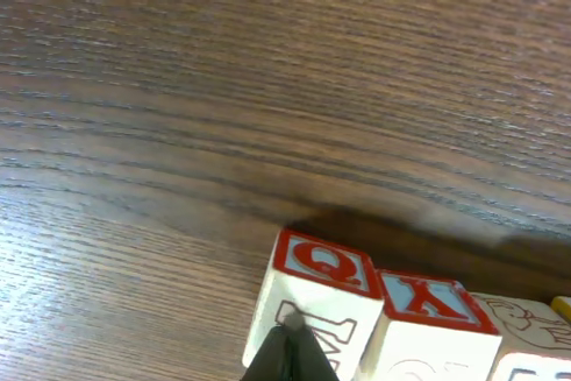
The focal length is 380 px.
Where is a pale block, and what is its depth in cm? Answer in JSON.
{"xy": [320, 284], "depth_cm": 9.2}
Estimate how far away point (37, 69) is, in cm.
11.0
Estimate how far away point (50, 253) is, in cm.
12.8
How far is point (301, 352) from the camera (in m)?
0.077
